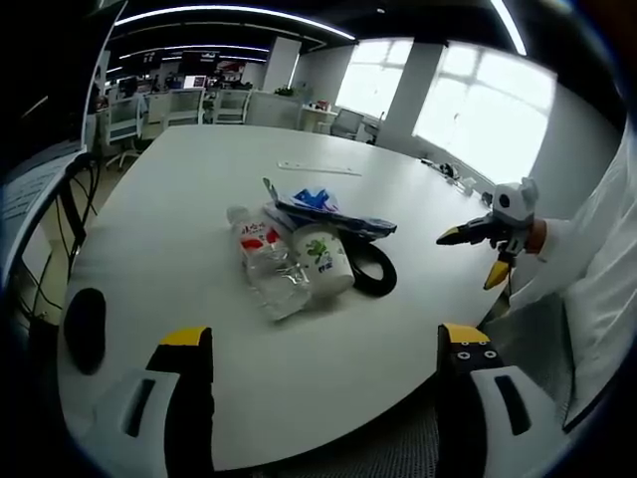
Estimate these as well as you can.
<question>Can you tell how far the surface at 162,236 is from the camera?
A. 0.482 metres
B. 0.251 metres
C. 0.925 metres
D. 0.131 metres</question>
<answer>B. 0.251 metres</answer>
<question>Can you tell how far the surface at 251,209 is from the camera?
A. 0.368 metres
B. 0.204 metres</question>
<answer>A. 0.368 metres</answer>
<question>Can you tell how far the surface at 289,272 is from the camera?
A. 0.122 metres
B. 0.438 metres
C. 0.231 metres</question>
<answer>C. 0.231 metres</answer>
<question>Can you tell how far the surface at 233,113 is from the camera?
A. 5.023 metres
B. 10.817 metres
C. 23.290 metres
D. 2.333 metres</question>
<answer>D. 2.333 metres</answer>
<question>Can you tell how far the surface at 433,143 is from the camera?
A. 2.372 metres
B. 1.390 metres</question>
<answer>A. 2.372 metres</answer>
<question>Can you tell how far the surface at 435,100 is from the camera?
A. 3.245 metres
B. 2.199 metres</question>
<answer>B. 2.199 metres</answer>
